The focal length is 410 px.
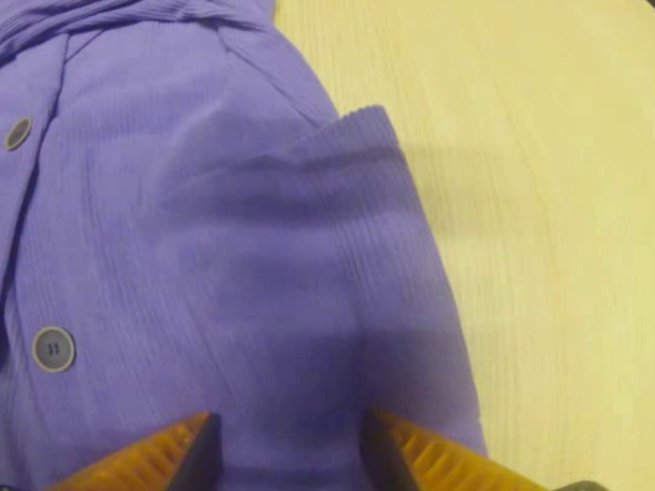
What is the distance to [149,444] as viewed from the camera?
0.326 ft

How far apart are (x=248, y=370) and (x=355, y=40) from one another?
18.2 cm

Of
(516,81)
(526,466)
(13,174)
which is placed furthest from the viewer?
(516,81)

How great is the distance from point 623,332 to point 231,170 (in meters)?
0.174

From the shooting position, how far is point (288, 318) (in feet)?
0.420

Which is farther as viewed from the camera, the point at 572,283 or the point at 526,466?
the point at 572,283

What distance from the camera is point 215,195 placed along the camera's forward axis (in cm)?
14.0

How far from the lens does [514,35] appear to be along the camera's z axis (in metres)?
0.202

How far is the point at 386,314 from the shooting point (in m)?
0.128

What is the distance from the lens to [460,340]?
0.126 m

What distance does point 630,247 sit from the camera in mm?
151

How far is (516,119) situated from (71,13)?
0.249m

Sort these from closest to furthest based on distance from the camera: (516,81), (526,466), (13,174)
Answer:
(526,466) → (13,174) → (516,81)

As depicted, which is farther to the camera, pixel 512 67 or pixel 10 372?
pixel 512 67

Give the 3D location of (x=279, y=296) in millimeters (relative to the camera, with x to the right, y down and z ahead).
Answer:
(-15, 18, 130)

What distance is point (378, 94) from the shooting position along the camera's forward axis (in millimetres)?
173

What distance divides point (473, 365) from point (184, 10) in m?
0.233

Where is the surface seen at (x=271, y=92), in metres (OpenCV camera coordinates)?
(-0.021, -0.071, 0.154)

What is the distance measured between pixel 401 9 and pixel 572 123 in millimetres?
120

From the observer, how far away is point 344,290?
0.432 feet

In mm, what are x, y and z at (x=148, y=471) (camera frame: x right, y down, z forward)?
(-47, 69, 87)

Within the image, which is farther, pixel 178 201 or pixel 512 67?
pixel 512 67

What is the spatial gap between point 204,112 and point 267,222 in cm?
6.3
